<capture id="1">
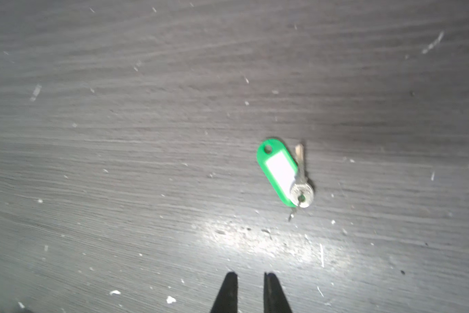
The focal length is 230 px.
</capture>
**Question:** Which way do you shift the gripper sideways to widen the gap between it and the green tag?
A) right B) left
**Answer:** B)

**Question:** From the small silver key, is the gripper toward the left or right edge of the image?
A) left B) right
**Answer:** A)

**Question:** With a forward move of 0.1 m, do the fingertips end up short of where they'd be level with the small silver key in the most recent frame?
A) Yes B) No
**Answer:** B)

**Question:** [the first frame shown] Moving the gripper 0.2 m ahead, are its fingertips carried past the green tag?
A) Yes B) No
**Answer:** A)

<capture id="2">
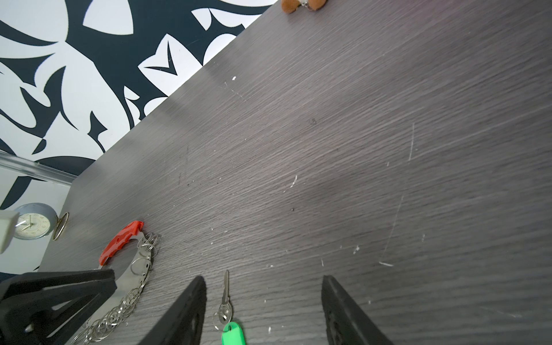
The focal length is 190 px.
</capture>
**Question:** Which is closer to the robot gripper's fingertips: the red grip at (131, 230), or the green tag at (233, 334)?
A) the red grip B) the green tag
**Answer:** B)

